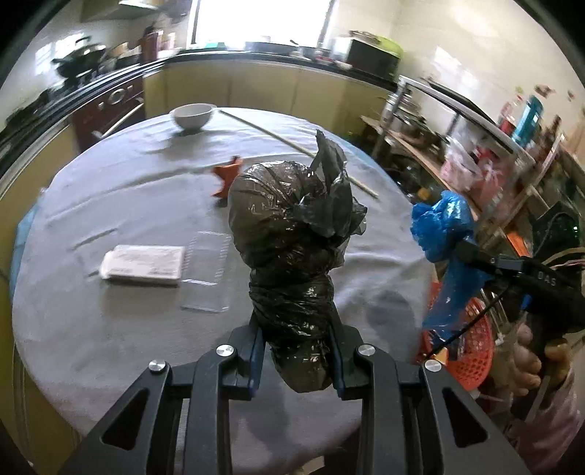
**Distance from camera: which is greater, the round grey-clothed counter near [110, 329] or the orange scrap near [227, 177]? Reply in plain English.**
For the round grey-clothed counter near [110, 329] versus the orange scrap near [227, 177], the deeper object is the orange scrap.

**Compare the depth of the knotted black trash bag near [293, 234] and the white flat packet near [144, 265]. Which is farther? Reply in plain English.**
From the camera's viewpoint, the farther of the knotted black trash bag near [293, 234] and the white flat packet near [144, 265] is the white flat packet.

**Depth estimate for the long pale stick near [293, 145], please. Answer in cm. Reply in plain English.**
Seen from the camera, the long pale stick near [293, 145] lies at a depth of 49.7 cm.

